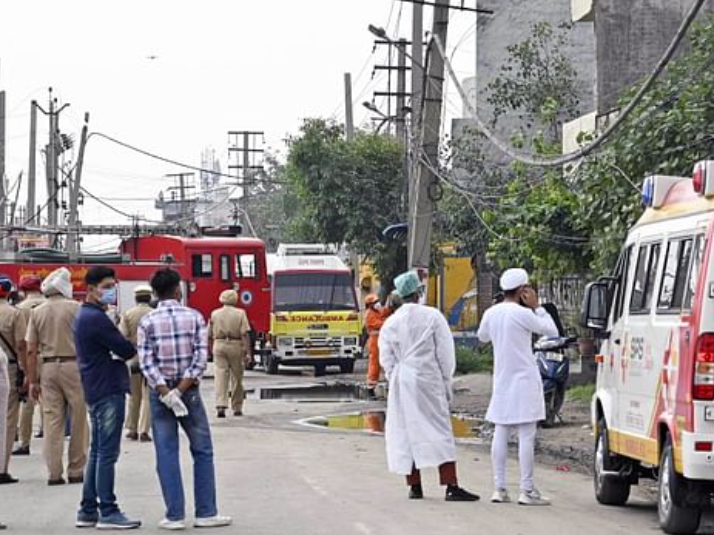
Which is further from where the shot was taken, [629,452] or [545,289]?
[545,289]

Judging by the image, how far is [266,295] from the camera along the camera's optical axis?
4466cm

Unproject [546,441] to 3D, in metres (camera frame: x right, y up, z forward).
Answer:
(2.41, -2.21, 21.98)

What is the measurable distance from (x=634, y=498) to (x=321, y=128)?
39796 millimetres

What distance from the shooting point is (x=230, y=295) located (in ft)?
83.2

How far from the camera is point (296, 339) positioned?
1617 inches

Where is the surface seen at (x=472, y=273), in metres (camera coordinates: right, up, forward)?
(3.97, -0.21, 59.43)

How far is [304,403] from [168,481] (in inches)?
710

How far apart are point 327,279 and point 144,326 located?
29.5 meters

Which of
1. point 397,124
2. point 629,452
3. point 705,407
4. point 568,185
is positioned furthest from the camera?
point 397,124

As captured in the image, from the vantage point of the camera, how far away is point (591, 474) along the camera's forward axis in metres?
18.3

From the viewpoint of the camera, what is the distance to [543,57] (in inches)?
2196

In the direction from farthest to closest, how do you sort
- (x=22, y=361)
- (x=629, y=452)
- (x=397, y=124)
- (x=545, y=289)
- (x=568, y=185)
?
(x=397, y=124) > (x=545, y=289) > (x=568, y=185) > (x=22, y=361) > (x=629, y=452)

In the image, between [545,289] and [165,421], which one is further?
[545,289]

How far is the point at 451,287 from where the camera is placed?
6119 centimetres

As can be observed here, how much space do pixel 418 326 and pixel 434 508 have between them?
5.11 ft

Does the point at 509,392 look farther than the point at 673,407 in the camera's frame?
Yes

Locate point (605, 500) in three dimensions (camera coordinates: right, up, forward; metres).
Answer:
(2.11, -1.98, 14.68)

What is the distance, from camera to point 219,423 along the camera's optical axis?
82.1ft

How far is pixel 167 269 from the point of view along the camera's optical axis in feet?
41.8

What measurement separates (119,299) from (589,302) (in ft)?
81.1

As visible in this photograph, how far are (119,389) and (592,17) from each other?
29577 mm

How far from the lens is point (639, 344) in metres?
13.5
